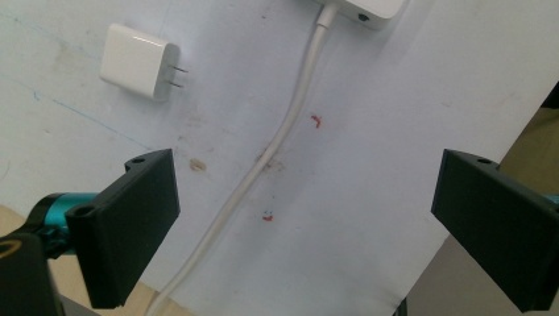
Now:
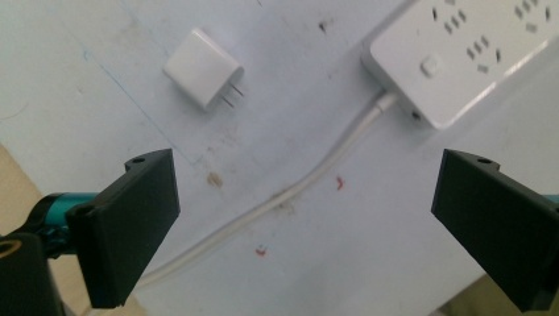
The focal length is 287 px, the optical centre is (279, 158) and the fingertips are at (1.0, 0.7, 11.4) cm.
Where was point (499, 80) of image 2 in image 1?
out of view
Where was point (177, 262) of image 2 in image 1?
[195, 255]
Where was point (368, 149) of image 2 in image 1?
[331, 74]
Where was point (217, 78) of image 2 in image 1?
[152, 65]
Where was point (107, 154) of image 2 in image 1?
[94, 180]
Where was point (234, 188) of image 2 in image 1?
[218, 166]
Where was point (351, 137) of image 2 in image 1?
[307, 69]
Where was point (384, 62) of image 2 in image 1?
out of view
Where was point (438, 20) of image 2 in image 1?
out of view
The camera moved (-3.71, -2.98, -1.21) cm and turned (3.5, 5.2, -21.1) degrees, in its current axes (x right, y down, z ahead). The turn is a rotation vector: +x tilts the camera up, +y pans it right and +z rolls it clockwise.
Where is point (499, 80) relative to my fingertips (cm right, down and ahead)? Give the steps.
In image 1: out of view, so can't triangulate
Estimated depth ≈ 20.9 cm
Right of the camera ≈ 16.2 cm
Down from the camera ≈ -5.7 cm
From the fingertips = (right, down, depth) - fingertips = (16.2, -5.7, 20.9) - (1.0, 0.7, 11.4) = (15.2, -6.4, 9.5) cm
Is that point where the fingertips would close? no
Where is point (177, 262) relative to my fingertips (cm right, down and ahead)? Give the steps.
In image 1: (195, 255)
Lens distortion: small
Corrected for the turn = (195, 255) rotated by (-3.5, -5.2, 21.1) degrees = (130, 234)
Disparity in x = 130 - 177 = -47 px
Pixels from centre = 130 - 279 = -149 px
Depth = (focal length × move right - pixels from centre × move ahead) / disparity = (287 × (-3.71) - (-149) × (-1.21)) / (-47) = (-1064.77 - 180.29) / (-47) = -1245.06 / (-47) = 26.5 cm
Right of the camera ≈ -9.5 cm
Down from the camera ≈ 9.7 cm
From the fingertips = (right, down, depth) - fingertips = (-9.5, 9.7, 26.5) - (1.0, 0.7, 11.4) = (-10.5, 9.0, 15.1) cm
Is that point where the fingertips would close? no
